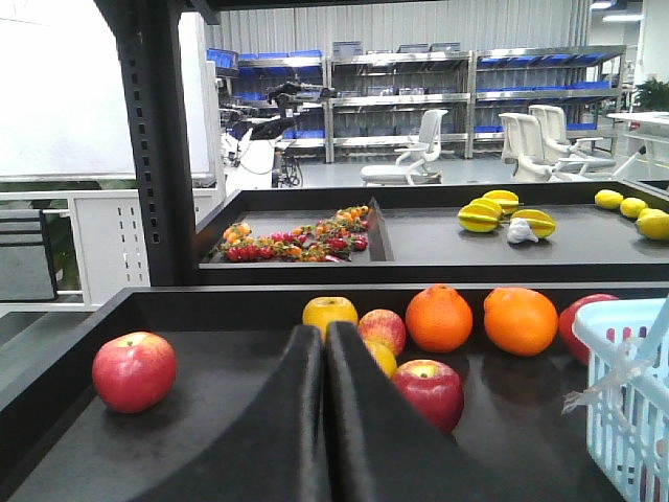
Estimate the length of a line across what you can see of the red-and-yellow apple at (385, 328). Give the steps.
Actual size ≈ 6.7 cm
Edges: (363, 317), (406, 340)
Apparent size = √((406 − 363)² + (340 − 317)²) = 49 px
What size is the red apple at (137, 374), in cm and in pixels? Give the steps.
Actual size ≈ 8.7 cm
Edges: (119, 338), (152, 405)
Apparent size = √((152 − 119)² + (405 − 338)²) = 75 px
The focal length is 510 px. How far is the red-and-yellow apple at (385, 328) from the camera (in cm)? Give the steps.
Distance from the camera = focal length × actual size / apparent size = 510 × 6.7 / 49 = 69.7 cm
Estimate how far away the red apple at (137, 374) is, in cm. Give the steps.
Distance from the camera = focal length × actual size / apparent size = 510 × 8.7 / 75 = 59.2 cm
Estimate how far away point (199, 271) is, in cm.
91.0
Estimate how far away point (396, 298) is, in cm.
79.3
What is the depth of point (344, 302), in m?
0.756
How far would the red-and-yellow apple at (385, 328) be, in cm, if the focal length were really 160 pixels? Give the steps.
Distance from the camera = focal length × actual size / apparent size = 160 × 6.7 / 49 = 21.9 cm
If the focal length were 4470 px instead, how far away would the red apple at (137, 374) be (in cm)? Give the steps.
Distance from the camera = focal length × actual size / apparent size = 4470 × 8.7 / 75 = 518.5 cm
